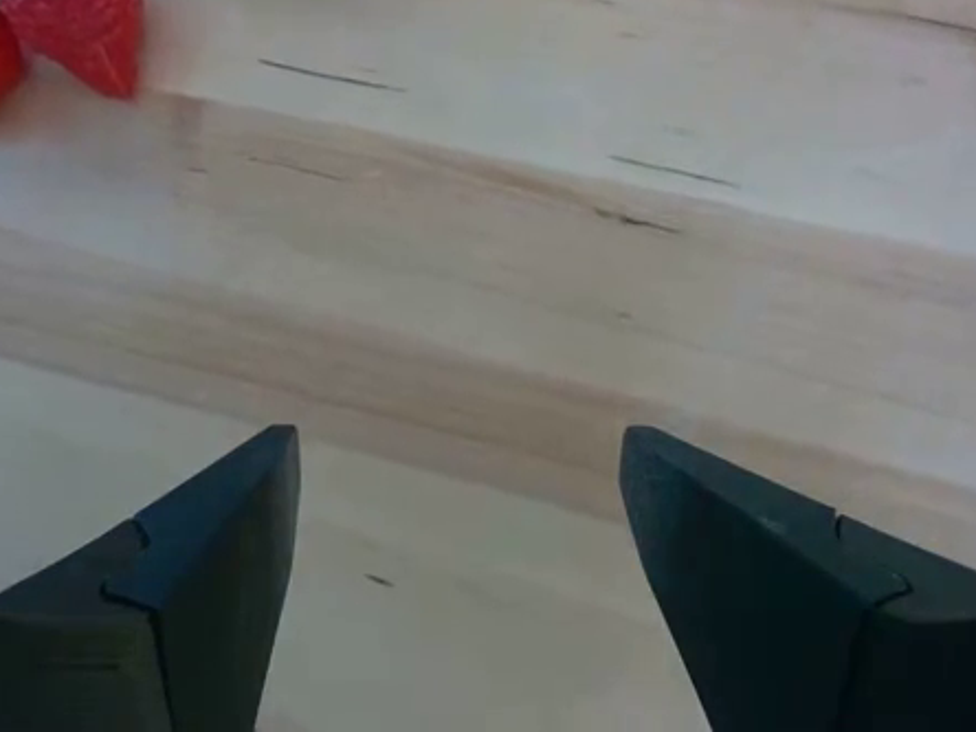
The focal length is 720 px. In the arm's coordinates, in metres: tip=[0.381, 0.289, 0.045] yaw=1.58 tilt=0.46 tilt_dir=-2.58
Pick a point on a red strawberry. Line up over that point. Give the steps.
Red strawberry: pixel (71, 9)
Spot straight below the gripper: (516, 430)
Gap right in the picture ≈ -0.103 m
Gap up in the picture ≈ 0.098 m
Picture right, in the arm's axes = (cos(yaw), sin(yaw)) = (cos(1.58), sin(1.58)) = (-0.009, 1.000)
Picture up, in the arm's axes = (-sin(yaw), cos(yaw)) = (-1.000, -0.009)
Move = gap right × picture right + gap up × picture up = -0.103 × (-0.009, 1.000) + 0.098 × (-1.000, -0.009) = (-0.097, -0.104) m
Goal = tip + move = (0.381, 0.289) + (-0.097, -0.104) = (0.284, 0.185) m
Distance to move = √((-0.097)² + (-0.104)²) = 0.142 m
Lined up before moving (within 0.02 m)? 0.142 ≥ 0.02, so no
